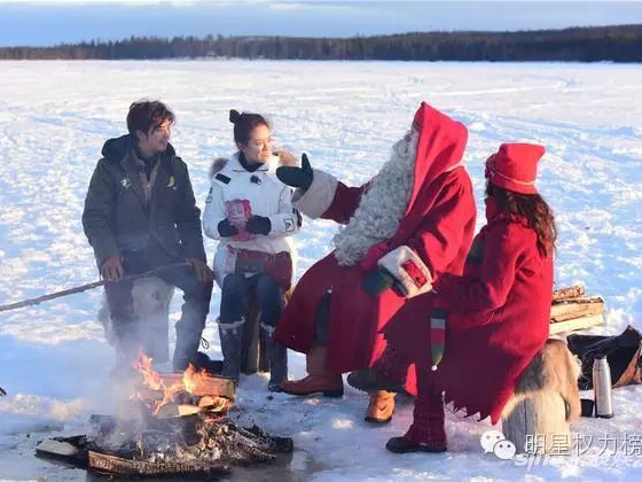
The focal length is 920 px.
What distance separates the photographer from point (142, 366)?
426 cm

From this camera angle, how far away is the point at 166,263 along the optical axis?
551 centimetres

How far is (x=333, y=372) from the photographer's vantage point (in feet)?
15.9

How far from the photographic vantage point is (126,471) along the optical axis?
4.10 meters

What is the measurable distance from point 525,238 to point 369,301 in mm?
803

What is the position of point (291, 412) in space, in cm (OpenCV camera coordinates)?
(-16, 92, 494)

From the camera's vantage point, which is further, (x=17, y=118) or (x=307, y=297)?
(x=17, y=118)

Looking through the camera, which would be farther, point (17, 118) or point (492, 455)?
point (17, 118)

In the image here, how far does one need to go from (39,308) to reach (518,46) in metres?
69.1

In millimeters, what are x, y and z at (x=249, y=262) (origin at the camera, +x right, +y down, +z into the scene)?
(-414, 122, 5330)

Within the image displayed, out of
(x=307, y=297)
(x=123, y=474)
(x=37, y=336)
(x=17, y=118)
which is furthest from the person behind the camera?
(x=17, y=118)

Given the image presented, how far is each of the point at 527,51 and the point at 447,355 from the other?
66.6 meters

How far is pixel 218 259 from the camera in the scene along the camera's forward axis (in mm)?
5437

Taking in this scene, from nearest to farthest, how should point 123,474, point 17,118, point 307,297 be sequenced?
1. point 123,474
2. point 307,297
3. point 17,118

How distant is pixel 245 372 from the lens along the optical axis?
551 centimetres

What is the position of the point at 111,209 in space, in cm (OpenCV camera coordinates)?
(-124, -19, 547)

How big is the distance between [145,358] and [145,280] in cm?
129

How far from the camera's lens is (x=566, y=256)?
8158 millimetres

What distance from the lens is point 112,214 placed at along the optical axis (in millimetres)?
5482

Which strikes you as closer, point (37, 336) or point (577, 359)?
point (577, 359)

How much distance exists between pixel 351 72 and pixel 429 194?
35.4 metres

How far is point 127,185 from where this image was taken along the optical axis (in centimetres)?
543

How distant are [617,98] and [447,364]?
22.0 metres
